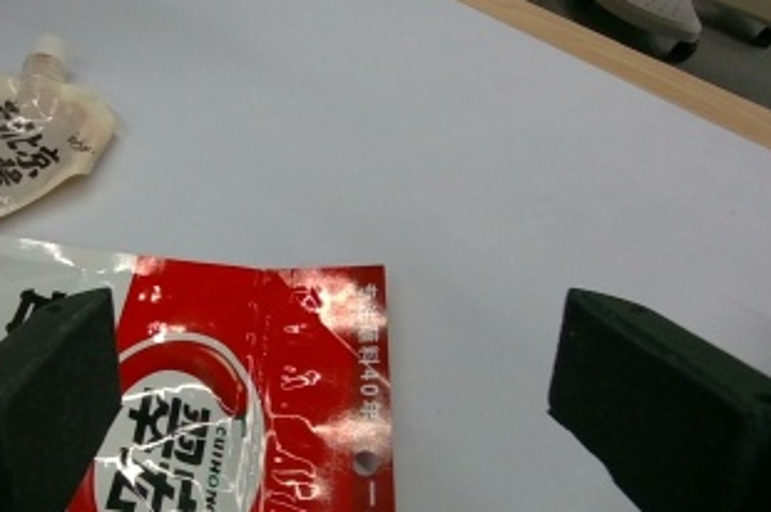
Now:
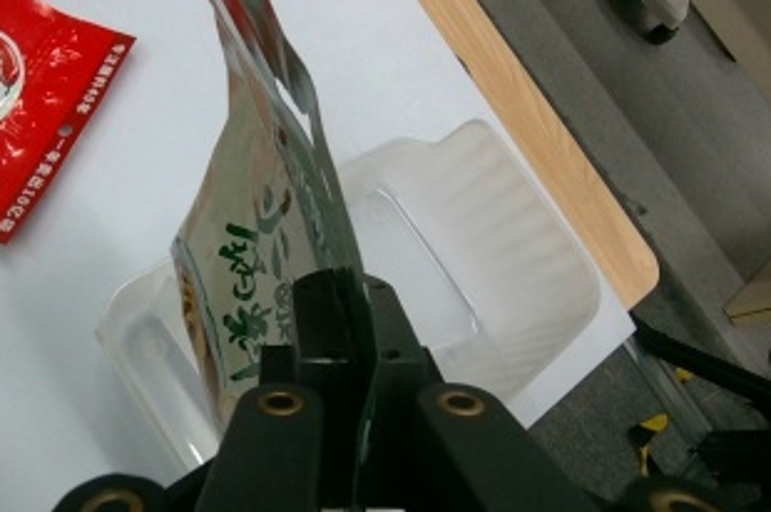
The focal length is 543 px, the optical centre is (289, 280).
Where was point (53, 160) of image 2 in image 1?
out of view
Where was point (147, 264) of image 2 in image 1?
out of view
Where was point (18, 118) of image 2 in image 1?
[282, 469]
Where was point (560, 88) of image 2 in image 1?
hidden
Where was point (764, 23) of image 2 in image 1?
out of view
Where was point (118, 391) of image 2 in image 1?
out of view
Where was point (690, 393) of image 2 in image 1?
out of view
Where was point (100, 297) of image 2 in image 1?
out of view
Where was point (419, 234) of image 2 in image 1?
out of view
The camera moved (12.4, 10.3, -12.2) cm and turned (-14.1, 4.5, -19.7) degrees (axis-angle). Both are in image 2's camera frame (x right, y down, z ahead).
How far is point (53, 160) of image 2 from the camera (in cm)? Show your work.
Same point in image 1: out of view, so can't triangulate
Depth ≈ 29.7 cm
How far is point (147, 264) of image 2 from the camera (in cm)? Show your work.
Same point in image 1: out of view, so can't triangulate
Depth ≈ 30.7 cm
